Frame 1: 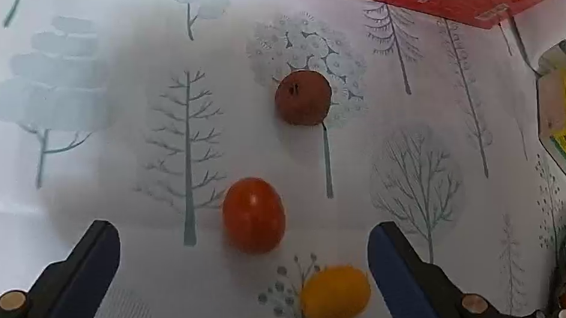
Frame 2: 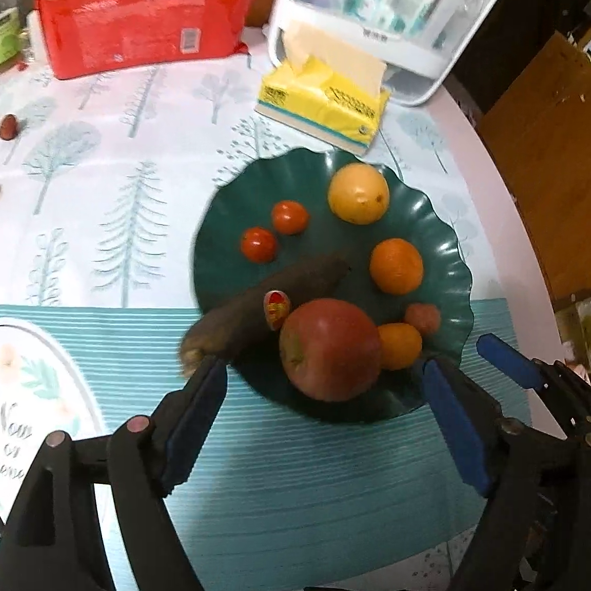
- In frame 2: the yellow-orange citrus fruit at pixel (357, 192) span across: 5.3 cm
